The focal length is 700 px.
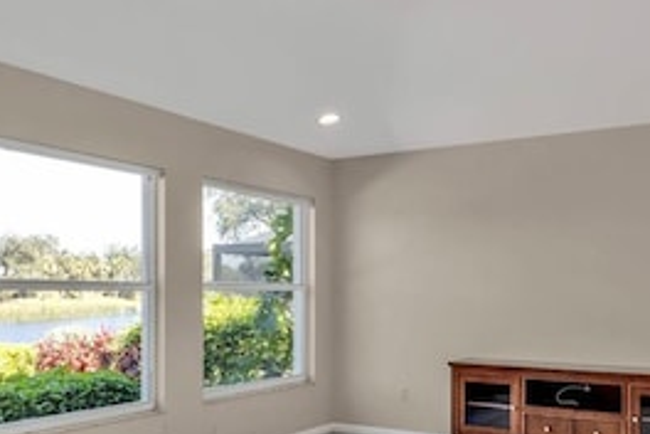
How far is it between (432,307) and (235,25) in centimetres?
303

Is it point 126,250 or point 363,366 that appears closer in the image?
point 126,250

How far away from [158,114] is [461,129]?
2.14 meters

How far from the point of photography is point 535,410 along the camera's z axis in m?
4.74

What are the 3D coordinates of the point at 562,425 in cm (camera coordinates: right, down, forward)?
(165, 144, 461)

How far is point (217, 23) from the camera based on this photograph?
3509 millimetres

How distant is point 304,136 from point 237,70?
4.90ft

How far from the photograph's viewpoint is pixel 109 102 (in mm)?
4433

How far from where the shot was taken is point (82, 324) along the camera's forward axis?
14.1ft

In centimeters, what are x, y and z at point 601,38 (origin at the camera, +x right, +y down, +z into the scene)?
(140, -88, 357)

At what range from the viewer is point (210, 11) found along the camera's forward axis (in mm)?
3379

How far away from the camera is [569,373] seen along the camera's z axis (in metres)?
4.61

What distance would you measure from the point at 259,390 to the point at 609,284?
2.73 meters

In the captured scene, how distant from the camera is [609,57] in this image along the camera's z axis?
381cm

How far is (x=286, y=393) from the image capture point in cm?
562

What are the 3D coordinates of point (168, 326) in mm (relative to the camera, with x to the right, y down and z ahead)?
(-1013, 742, 4654)

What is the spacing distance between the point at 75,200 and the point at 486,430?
3.19 meters

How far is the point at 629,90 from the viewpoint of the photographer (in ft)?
13.9

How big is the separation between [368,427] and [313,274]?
1.40m
